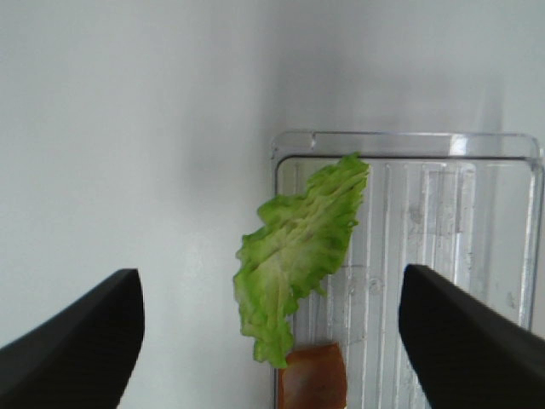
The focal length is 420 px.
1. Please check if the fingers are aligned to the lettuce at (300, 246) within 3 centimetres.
No.
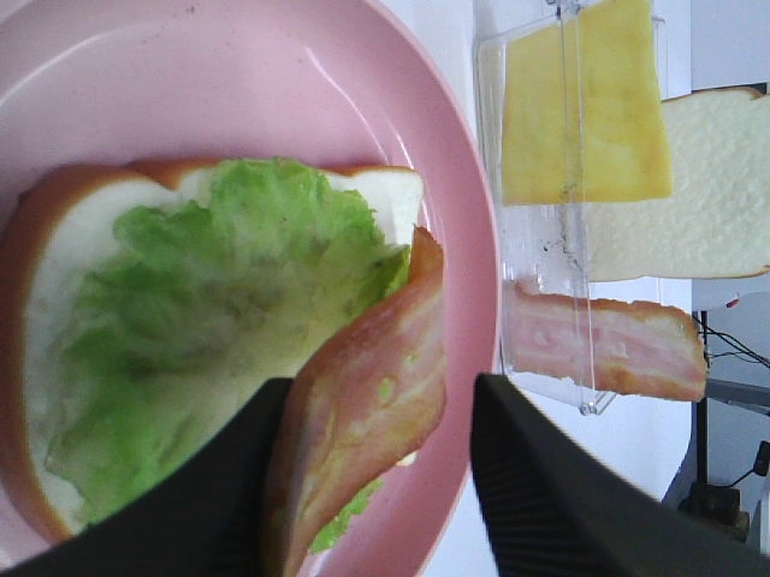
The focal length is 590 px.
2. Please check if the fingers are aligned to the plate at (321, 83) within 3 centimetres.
No.
